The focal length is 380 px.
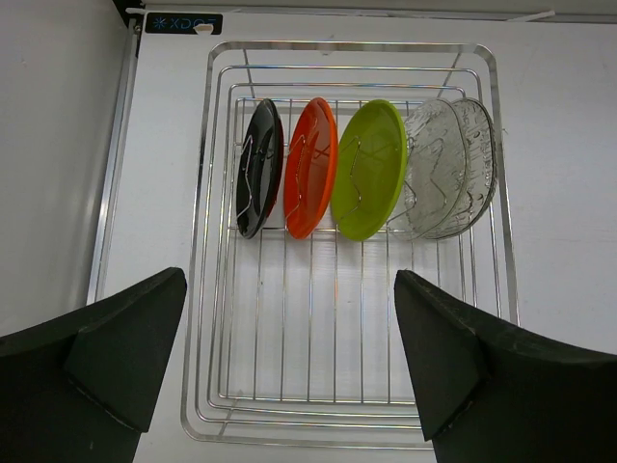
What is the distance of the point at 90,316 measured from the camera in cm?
9.4

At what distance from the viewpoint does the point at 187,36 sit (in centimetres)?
53.6

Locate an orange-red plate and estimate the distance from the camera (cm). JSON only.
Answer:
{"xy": [310, 166], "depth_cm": 41.5}

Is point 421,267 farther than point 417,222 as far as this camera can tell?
Yes

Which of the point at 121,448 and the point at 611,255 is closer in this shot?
the point at 121,448

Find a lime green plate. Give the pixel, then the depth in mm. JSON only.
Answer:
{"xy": [368, 169], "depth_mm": 393}

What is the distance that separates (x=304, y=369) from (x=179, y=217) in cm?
24.3

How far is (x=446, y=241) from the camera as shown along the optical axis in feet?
1.55

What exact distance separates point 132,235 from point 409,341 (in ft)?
1.42

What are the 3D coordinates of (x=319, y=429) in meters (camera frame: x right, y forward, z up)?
(0.021, 0.430, -0.222)

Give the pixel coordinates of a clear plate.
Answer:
(448, 166)

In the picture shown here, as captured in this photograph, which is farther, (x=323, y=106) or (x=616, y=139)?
(x=616, y=139)

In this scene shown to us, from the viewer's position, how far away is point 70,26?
422mm

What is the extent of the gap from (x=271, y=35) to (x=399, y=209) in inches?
12.05

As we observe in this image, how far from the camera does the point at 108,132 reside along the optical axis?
1.675 feet

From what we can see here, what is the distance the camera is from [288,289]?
461 millimetres

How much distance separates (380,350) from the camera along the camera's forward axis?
1.463 feet

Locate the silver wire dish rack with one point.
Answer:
(346,44)

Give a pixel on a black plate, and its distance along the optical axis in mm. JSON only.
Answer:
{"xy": [260, 169], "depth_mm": 384}

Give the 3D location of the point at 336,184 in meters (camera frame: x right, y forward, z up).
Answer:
(0.043, 0.456, 0.061)

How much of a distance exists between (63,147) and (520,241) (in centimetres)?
55.4

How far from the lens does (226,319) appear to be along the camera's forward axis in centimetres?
45.6
